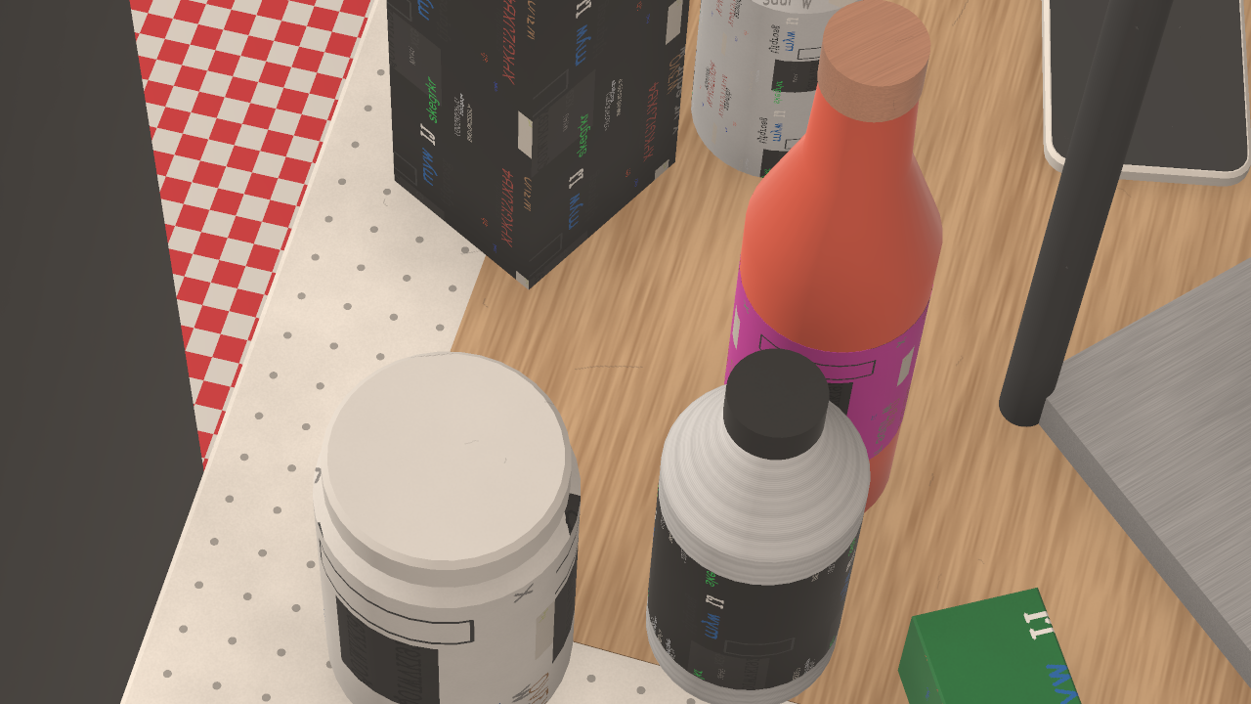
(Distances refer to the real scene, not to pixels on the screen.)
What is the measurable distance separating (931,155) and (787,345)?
0.649ft

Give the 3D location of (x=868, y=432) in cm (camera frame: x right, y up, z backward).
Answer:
(7.8, -2.6, -99.8)

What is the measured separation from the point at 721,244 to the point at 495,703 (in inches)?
8.30

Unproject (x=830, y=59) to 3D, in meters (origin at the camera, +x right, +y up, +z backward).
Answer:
(0.056, 0.081, -0.862)

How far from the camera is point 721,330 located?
1.087 metres

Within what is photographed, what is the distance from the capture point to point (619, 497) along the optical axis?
1.051m

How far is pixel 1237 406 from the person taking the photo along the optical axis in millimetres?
1059

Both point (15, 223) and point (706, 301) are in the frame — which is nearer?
point (706, 301)

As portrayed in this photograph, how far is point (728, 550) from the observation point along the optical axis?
0.925 meters

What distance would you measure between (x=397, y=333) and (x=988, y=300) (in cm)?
20.8

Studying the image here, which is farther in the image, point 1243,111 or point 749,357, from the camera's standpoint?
point 1243,111

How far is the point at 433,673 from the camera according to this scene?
3.115 ft

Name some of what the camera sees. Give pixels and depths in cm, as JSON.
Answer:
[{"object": "bottle", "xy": [848, 230], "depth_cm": 91.1}]

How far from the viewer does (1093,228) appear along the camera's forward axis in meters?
0.968

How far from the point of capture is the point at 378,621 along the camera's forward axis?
3.054ft

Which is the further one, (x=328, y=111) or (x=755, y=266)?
(x=328, y=111)

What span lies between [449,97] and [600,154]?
0.196 ft

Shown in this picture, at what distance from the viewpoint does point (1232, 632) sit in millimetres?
1016
